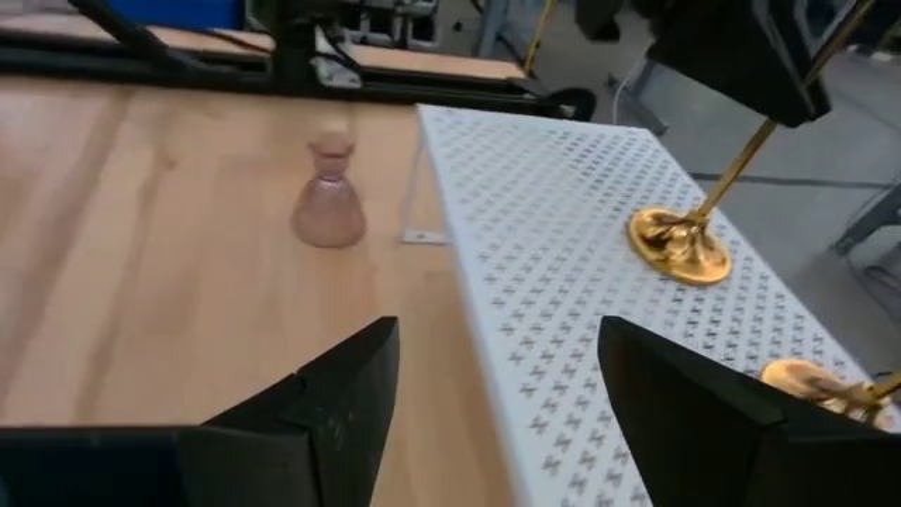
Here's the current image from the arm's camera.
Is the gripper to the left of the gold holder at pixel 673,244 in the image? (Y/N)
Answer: Y
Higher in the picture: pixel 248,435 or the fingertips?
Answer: the fingertips
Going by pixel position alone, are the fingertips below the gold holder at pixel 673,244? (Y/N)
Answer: Y
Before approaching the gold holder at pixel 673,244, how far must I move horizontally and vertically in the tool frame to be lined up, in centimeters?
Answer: 12.5 centimeters right, 3.6 centimeters down
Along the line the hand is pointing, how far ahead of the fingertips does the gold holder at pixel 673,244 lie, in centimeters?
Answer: ~16.7 centimeters
